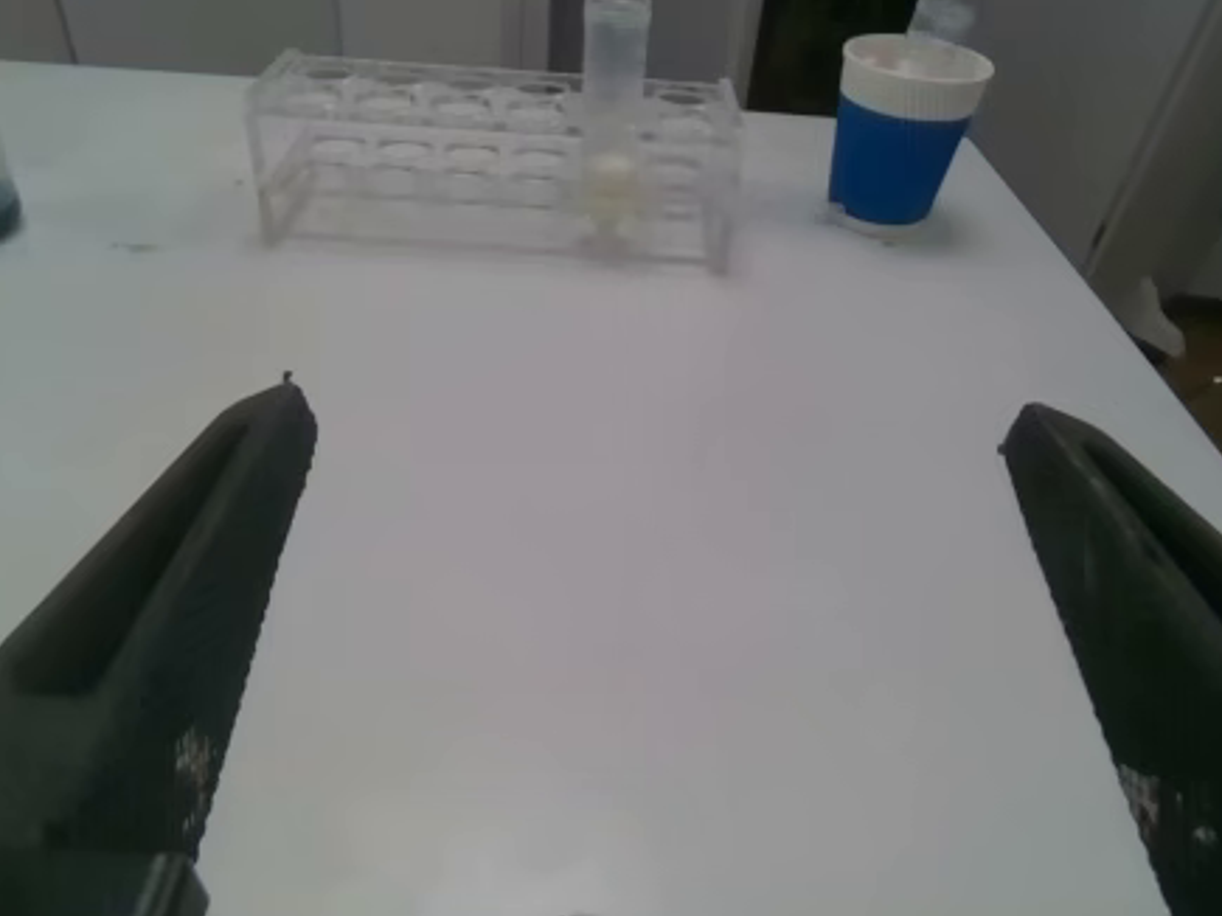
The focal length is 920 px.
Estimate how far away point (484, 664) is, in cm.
27.5
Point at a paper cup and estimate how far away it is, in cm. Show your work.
Position in the image: (911, 77)
Endpoints: (900, 224), (920, 40)
Size in pixels = √((920 - 900)² + (224 - 40)²) = 185 px
Real size ≈ 9.7 cm
Depth = focal length · real size / size in pixels = 920 · 9.7 / 185 = 48.2 cm
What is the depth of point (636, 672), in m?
0.276
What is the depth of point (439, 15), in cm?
112.9
